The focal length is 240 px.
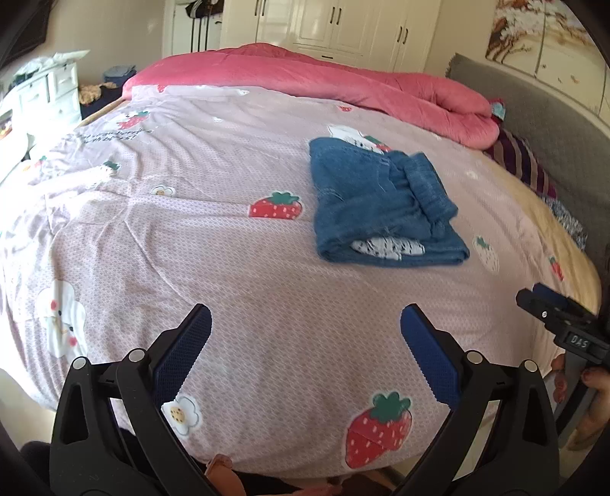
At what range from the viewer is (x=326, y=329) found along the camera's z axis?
173 mm

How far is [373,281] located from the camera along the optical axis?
8.33 inches

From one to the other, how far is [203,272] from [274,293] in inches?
2.58

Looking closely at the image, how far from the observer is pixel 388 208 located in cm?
20.7

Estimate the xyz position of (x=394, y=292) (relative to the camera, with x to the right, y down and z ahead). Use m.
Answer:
(0.084, 0.045, 0.206)

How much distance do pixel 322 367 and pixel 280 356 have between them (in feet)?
0.103

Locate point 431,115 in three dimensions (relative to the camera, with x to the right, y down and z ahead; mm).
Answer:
(454, -456, 662)

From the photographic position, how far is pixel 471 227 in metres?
0.302

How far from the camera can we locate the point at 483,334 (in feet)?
0.575

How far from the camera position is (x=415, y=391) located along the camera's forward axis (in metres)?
0.142

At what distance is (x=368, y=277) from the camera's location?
0.704 feet

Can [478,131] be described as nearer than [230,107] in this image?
No

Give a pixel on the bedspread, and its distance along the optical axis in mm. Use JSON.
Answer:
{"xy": [228, 267], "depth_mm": 200}

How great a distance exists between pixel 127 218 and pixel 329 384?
261mm

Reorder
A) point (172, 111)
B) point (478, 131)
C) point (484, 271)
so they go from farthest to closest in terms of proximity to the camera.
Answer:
point (478, 131)
point (172, 111)
point (484, 271)

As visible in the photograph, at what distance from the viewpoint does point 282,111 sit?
0.481 m

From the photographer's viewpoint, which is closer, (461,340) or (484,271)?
(461,340)

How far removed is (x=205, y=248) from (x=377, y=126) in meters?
0.507
